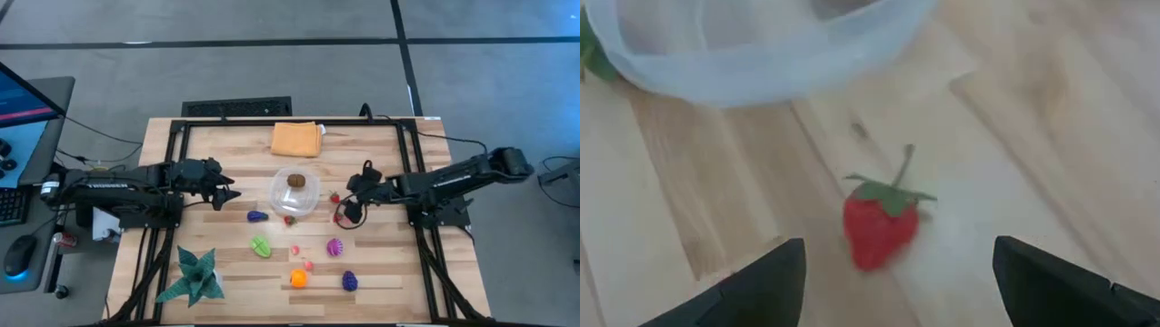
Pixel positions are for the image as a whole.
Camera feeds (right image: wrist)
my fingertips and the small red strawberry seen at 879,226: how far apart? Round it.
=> Around 2 inches, I'd say.
